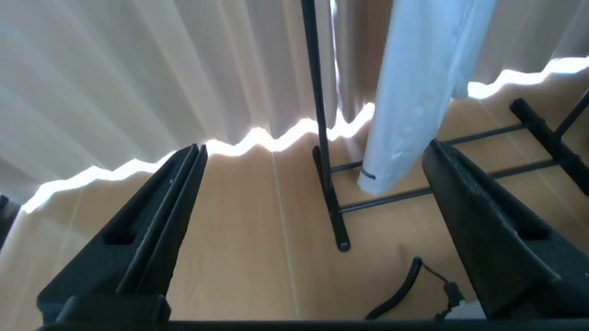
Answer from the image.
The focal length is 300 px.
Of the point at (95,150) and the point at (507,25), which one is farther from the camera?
The point at (95,150).

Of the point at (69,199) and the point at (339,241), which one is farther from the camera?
The point at (69,199).

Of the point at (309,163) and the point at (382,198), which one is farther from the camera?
The point at (309,163).

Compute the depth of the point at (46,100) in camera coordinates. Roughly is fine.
95 cm.

